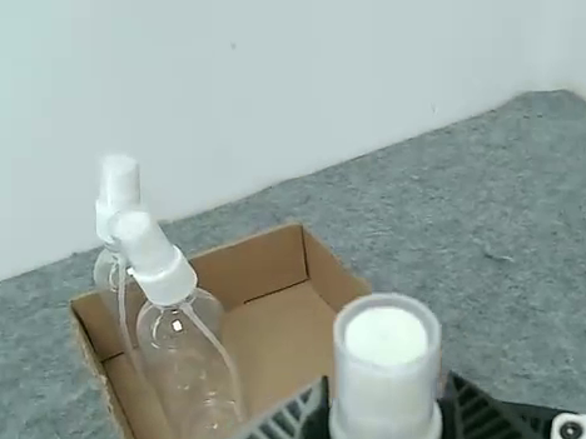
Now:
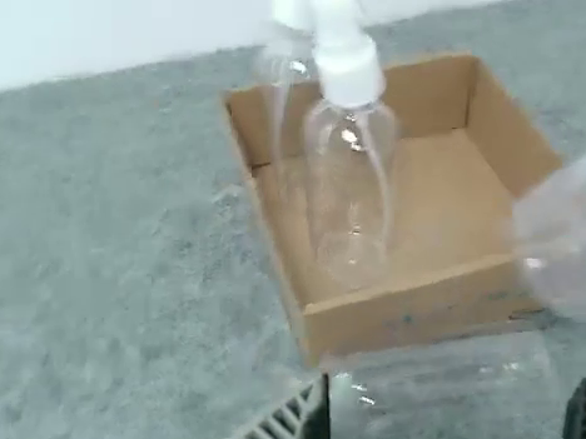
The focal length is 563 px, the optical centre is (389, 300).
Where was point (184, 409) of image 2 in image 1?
out of view
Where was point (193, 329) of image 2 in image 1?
out of view
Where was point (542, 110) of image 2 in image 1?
[374, 253]
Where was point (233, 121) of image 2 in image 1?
[82, 323]
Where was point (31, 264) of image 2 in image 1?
out of view
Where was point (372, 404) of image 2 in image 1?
out of view
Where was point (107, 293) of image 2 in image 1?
out of view
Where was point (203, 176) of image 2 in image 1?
[61, 377]
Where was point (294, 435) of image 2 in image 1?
on the gripper
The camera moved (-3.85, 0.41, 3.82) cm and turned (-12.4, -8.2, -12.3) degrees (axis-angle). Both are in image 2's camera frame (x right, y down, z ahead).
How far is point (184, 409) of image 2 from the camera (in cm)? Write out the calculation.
Same point in image 1: out of view, so can't triangulate
Estimated depth: about 25.3 cm
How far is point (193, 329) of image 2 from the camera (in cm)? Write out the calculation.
Same point in image 1: out of view, so can't triangulate
Estimated depth: about 28.0 cm
